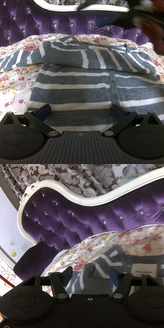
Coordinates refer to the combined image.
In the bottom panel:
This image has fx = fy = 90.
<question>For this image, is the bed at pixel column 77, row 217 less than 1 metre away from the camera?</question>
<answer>yes</answer>
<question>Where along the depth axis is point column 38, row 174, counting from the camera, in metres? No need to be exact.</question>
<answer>0.46</answer>
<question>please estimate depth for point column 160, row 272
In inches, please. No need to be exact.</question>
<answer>6</answer>
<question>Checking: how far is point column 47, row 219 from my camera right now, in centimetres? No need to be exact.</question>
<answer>57</answer>
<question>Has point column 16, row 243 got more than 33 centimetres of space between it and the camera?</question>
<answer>yes</answer>
